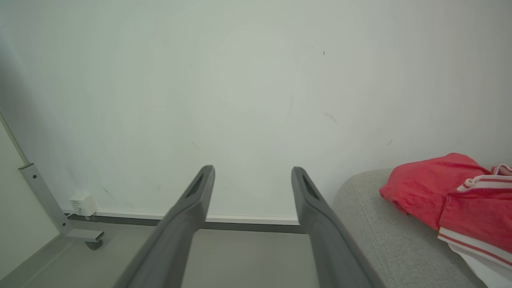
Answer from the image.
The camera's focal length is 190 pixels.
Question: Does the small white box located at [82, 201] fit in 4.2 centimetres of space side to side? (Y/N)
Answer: N

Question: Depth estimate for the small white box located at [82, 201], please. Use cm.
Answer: The camera is 83.0 centimetres from the small white box located at [82, 201].

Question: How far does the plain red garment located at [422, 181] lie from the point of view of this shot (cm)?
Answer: 26.7 centimetres or so.

